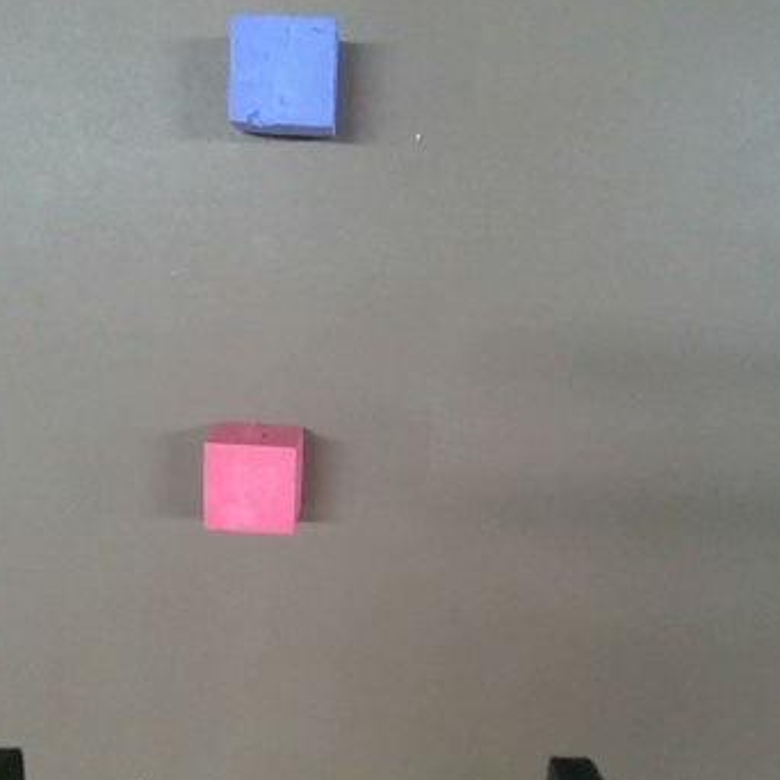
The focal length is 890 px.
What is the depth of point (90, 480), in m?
0.638
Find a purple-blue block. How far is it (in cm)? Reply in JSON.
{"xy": [281, 53], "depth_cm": 50.5}
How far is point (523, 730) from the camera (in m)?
0.682
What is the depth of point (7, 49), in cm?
56.2
